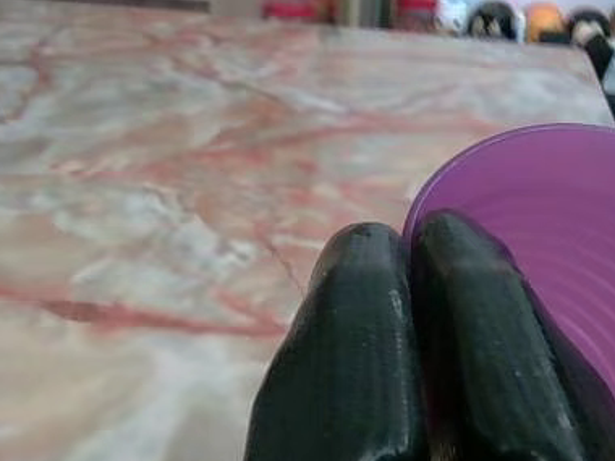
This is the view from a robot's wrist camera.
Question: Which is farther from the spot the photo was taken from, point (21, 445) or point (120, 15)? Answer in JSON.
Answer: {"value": "point (120, 15)"}

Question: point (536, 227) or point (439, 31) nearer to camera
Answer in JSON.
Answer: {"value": "point (536, 227)"}

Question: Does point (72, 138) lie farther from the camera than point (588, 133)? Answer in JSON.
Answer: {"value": true}

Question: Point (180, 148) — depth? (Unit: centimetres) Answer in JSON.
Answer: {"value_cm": 56.4}

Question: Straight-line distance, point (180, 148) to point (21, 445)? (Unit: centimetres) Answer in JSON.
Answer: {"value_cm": 32.4}

